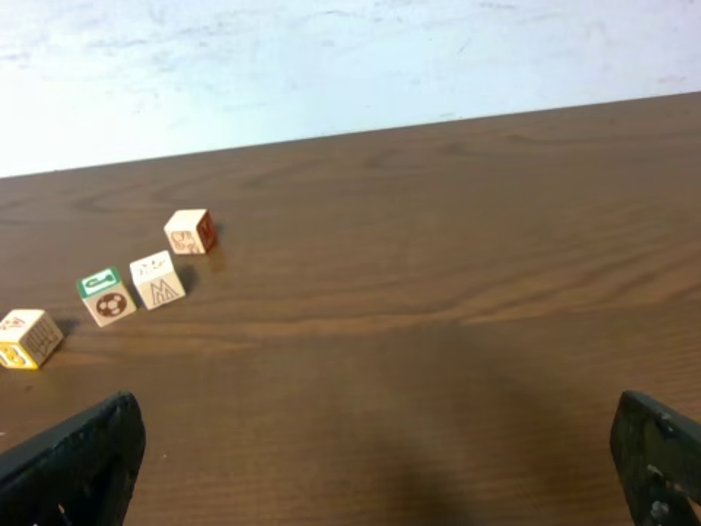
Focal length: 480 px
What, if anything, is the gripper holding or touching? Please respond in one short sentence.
The gripper is not visibly holding or touching anything.

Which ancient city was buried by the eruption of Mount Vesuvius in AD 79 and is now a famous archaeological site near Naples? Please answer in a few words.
The city of Pompeii

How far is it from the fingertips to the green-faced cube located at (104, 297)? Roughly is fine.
32 centimeters

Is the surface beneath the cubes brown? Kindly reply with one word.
Yes

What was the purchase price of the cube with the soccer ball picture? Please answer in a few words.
The photo cannot show that.

